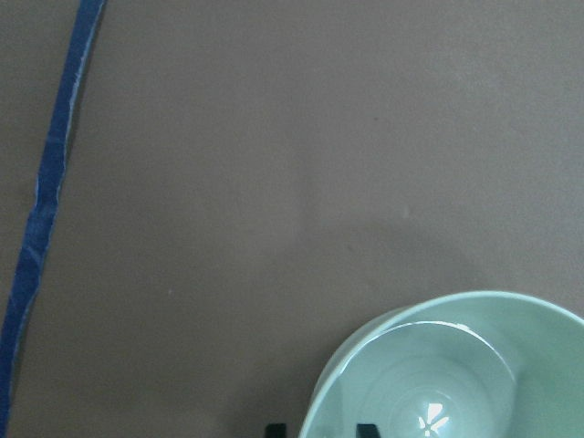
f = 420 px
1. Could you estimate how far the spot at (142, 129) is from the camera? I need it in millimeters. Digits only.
168
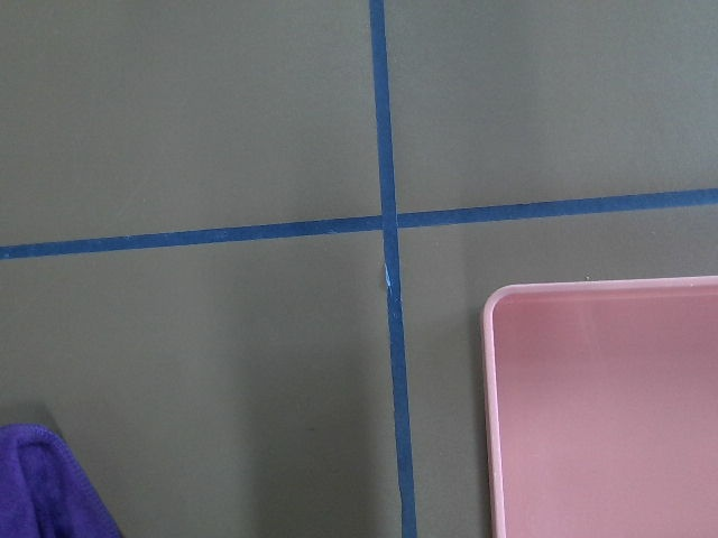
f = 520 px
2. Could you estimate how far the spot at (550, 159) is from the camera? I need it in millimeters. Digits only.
349
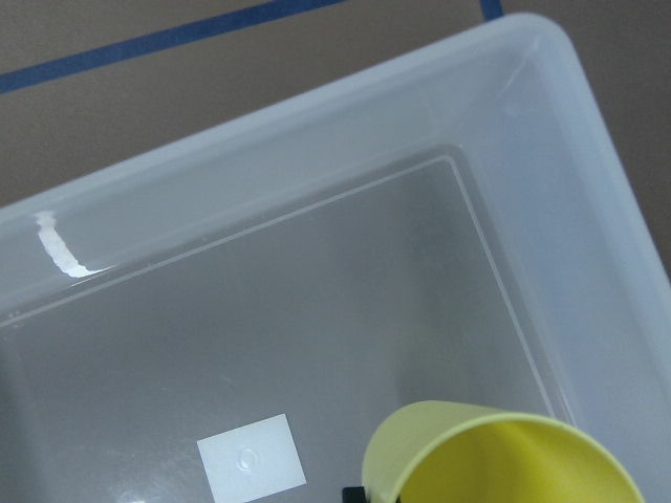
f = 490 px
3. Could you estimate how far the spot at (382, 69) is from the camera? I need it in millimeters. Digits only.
140
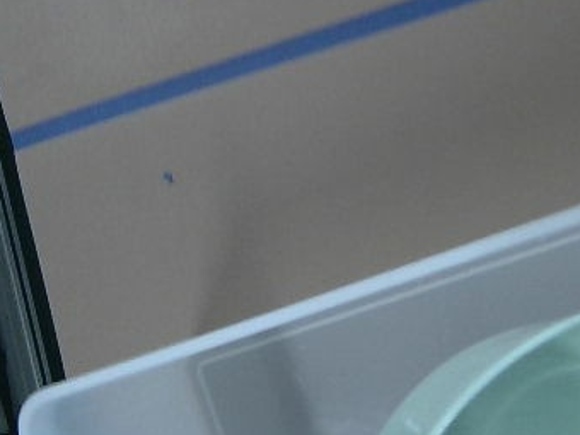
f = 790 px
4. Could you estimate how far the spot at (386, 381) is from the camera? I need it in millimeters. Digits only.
334
